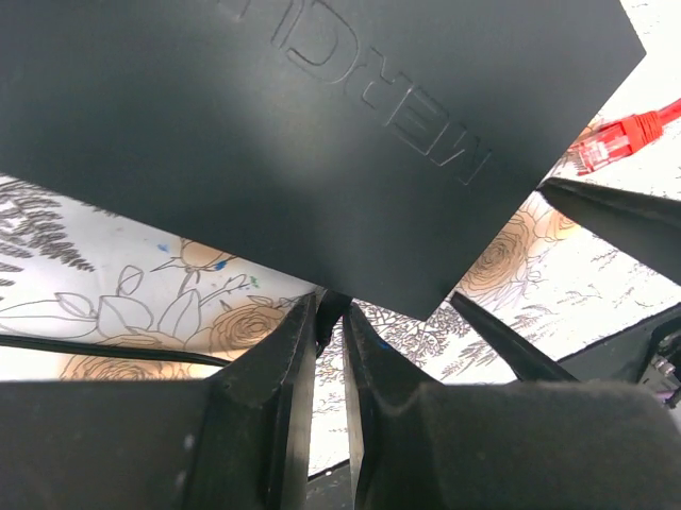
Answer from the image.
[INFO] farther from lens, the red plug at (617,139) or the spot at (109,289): The red plug at (617,139).
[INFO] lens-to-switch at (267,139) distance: 85 millimeters.
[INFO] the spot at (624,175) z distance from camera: 180 millimeters.
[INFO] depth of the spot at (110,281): 116 millimeters.
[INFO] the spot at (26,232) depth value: 101 millimeters.
